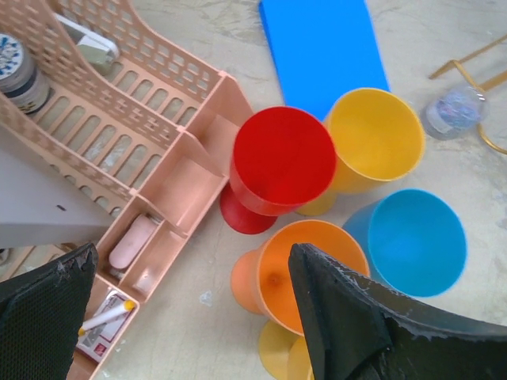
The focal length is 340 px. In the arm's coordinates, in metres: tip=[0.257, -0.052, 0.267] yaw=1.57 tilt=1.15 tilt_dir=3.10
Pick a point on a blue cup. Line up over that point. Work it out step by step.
Blue cup: at (407, 231)
Going straight down, the gripper lands at: (188, 283)
Error right in the picture ≈ 0.197 m
Error up in the picture ≈ 0.041 m
Picture right, in the arm's axes = (cos(yaw), sin(yaw)) = (cos(1.57), sin(1.57)) = (0.001, 1.000)
Picture up, in the arm's axes = (-sin(yaw), cos(yaw)) = (-1.000, 0.001)
Move = error right × picture right + error up × picture up = 0.197 × (0.001, 1.000) + 0.041 × (-1.000, 0.001) = (-0.041, 0.197) m
New position = tip + move = (0.257, -0.052) + (-0.041, 0.197) = (0.216, 0.145) m
Distance to move = √((-0.041)² + 0.197²) = 0.201 m
Lined up to begin with (within 0.02 m)? 0.201 ≥ 0.02, so no
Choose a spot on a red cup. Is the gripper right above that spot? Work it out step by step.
Red cup: at (283, 156)
Going straight down, the gripper lands at: (188, 283)
Error right in the picture ≈ 0.083 m
Error up in the picture ≈ 0.109 m
Picture right, in the arm's axes = (cos(yaw), sin(yaw)) = (cos(1.57), sin(1.57)) = (0.001, 1.000)
Picture up, in the arm's axes = (-sin(yaw), cos(yaw)) = (-1.000, 0.001)
Move = error right × picture right + error up × picture up = 0.083 × (0.001, 1.000) + 0.109 × (-1.000, 0.001) = (-0.109, 0.083) m
New position = tip + move = (0.257, -0.052) + (-0.109, 0.083) = (0.148, 0.031) m
Distance to move = √((-0.109)² + 0.083²) = 0.137 m
Lined up (within 0.02 m)? 0.137 ≥ 0.02, so no
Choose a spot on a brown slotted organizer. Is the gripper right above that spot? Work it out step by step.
Brown slotted organizer: at (132, 130)
Going straight down, the gripper lands at: (188, 283)
Error right in the picture ≈ -0.075 m
Error up in the picture ≈ 0.185 m
Picture right, in the arm's axes = (cos(yaw), sin(yaw)) = (cos(1.57), sin(1.57)) = (0.001, 1.000)
Picture up, in the arm's axes = (-sin(yaw), cos(yaw)) = (-1.000, 0.001)
Move = error right × picture right + error up × picture up = -0.075 × (0.001, 1.000) + 0.185 × (-1.000, 0.001) = (-0.185, -0.075) m
New position = tip + move = (0.257, -0.052) + (-0.185, -0.075) = (0.072, -0.127) m
Distance to move = √((-0.185)² + (-0.075)²) = 0.200 m
Lined up (within 0.02 m)? 0.200 ≥ 0.02, so no
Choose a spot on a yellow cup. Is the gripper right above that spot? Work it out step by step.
Yellow cup: at (372, 123)
Going straight down, the gripper lands at: (188, 283)
Error right in the picture ≈ 0.167 m
Error up in the picture ≈ 0.141 m
Picture right, in the arm's axes = (cos(yaw), sin(yaw)) = (cos(1.57), sin(1.57)) = (0.001, 1.000)
Picture up, in the arm's axes = (-sin(yaw), cos(yaw)) = (-1.000, 0.001)
Move = error right × picture right + error up × picture up = 0.167 × (0.001, 1.000) + 0.141 × (-1.000, 0.001) = (-0.141, 0.167) m
New position = tip + move = (0.257, -0.052) + (-0.141, 0.167) = (0.116, 0.115) m
Distance to move = √((-0.141)² + 0.167²) = 0.219 m
Lined up (within 0.02 m)? 0.219 ≥ 0.02, so no
